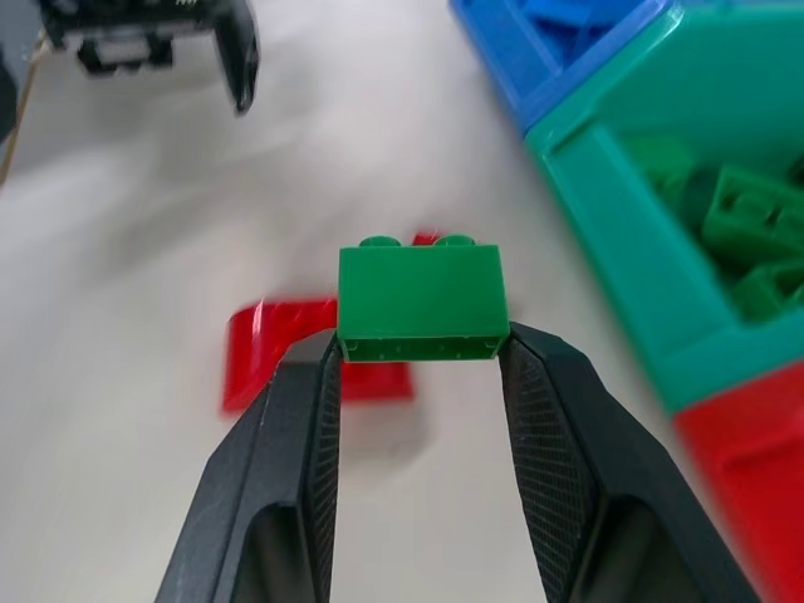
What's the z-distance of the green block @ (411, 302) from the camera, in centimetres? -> 9cm.
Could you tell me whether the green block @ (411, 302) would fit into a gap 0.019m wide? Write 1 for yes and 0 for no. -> 0
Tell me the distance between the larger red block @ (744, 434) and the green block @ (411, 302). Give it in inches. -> 4in.
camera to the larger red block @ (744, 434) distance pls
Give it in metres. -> 0.13m.
